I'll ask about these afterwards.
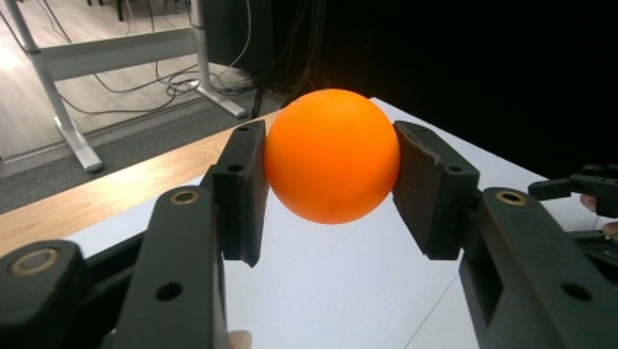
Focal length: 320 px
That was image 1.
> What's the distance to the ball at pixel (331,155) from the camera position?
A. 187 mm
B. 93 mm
B.
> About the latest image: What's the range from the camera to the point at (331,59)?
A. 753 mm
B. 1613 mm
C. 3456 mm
B.
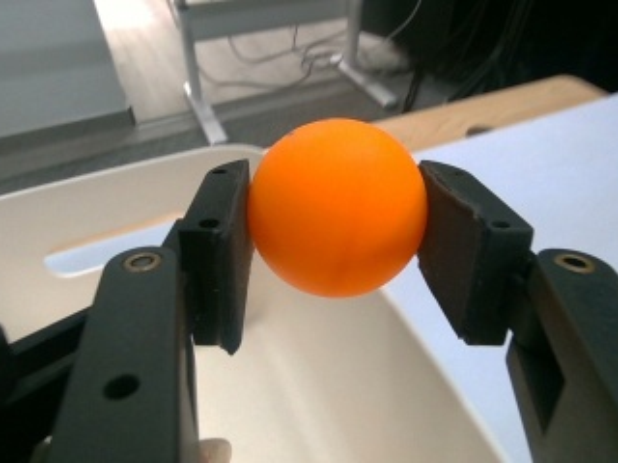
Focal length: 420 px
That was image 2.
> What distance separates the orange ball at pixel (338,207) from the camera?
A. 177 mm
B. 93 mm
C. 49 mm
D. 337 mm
B.
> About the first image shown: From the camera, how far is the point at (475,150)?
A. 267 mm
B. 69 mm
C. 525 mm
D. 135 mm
C.
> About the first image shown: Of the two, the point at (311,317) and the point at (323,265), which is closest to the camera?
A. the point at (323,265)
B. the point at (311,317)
B.
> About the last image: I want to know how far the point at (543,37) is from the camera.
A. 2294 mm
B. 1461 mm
B.
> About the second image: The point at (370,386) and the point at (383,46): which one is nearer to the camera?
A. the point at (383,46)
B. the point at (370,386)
B.
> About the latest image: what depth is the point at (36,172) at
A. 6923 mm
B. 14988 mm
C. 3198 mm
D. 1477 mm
D.
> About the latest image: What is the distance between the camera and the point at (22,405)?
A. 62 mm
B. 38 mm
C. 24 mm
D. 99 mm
A.
